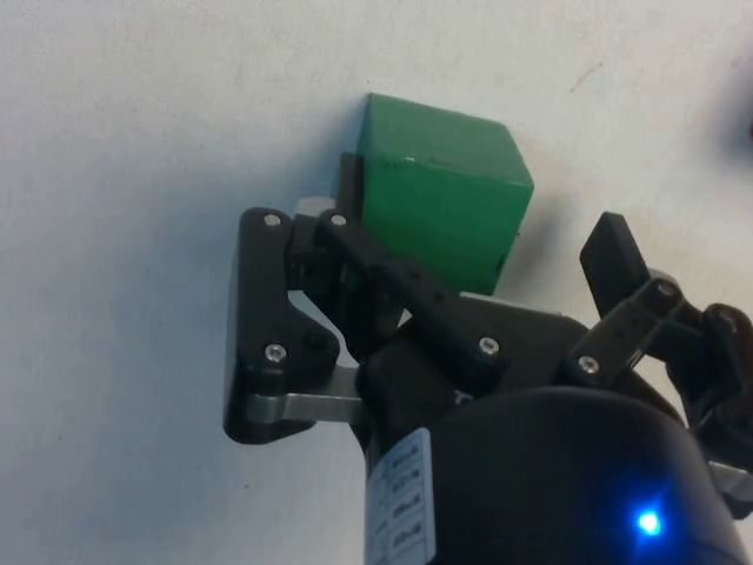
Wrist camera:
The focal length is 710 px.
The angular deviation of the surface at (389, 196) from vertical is 70 deg.
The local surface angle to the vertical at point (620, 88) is 90 deg.
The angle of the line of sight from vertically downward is 34 deg.
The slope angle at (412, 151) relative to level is 90 deg.
